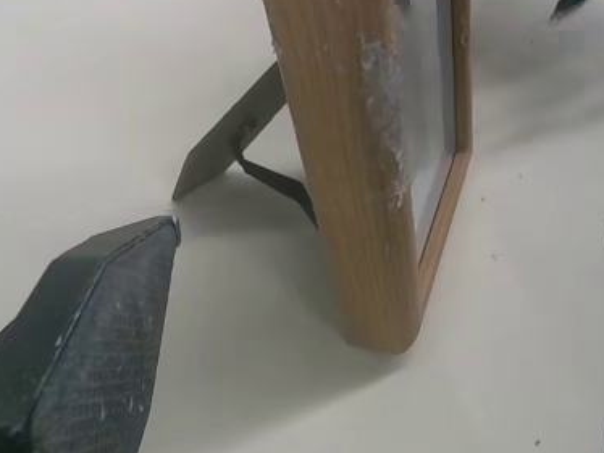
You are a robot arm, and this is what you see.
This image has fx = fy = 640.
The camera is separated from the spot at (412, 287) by 19 centimetres.
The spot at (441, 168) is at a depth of 23 centimetres.
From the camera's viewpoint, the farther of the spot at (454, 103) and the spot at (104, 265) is the spot at (454, 103).
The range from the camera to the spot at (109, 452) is 7 centimetres.
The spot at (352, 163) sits 16 centimetres from the camera.
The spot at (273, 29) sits 14 centimetres from the camera.
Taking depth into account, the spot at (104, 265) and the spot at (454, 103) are 19 centimetres apart.
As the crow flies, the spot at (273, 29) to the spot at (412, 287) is 9 centimetres.
